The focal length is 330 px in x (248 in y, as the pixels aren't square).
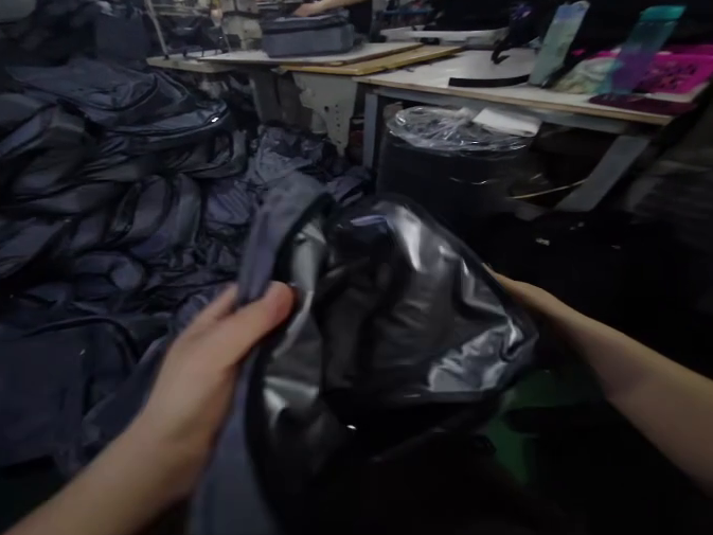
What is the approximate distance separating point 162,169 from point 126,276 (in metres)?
0.494

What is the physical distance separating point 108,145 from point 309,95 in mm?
742

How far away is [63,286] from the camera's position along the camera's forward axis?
990 millimetres

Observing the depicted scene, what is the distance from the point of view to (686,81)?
2.341ft

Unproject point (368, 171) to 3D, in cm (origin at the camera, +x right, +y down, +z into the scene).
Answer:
(4.7, -50.1, 127.5)

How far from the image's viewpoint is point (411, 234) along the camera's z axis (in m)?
0.372

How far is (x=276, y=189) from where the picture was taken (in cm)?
21.7

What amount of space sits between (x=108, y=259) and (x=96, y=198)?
0.907 ft

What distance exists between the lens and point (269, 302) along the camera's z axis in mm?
169

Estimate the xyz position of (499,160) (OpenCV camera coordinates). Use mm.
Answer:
(350, -352, 824)

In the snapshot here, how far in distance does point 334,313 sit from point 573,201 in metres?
0.864

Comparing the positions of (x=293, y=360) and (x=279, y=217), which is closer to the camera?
(x=293, y=360)

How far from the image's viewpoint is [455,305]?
35.3 centimetres

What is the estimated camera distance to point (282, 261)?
0.184 metres

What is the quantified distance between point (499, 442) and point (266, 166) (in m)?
1.256

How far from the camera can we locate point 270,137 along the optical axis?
1219 millimetres

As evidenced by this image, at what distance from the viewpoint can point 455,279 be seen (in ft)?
1.171

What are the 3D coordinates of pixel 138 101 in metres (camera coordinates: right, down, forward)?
(-0.736, -0.741, 1.003)

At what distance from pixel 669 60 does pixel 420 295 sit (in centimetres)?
97.1
